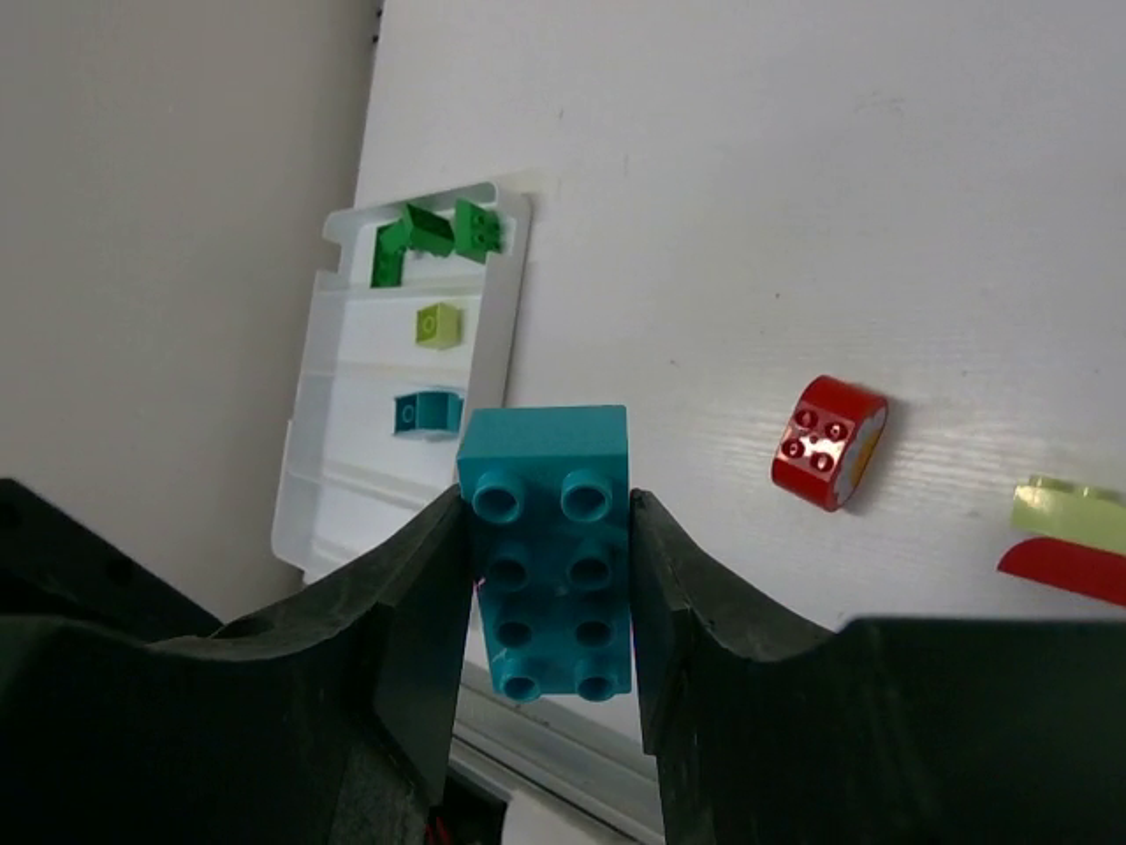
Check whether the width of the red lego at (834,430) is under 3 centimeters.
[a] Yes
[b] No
b
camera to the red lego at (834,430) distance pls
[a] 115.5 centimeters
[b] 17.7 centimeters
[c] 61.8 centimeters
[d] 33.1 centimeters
d
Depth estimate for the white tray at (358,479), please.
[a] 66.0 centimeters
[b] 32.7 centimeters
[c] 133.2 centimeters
a
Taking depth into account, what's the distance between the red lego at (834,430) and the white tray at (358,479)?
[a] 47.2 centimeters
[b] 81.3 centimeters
a
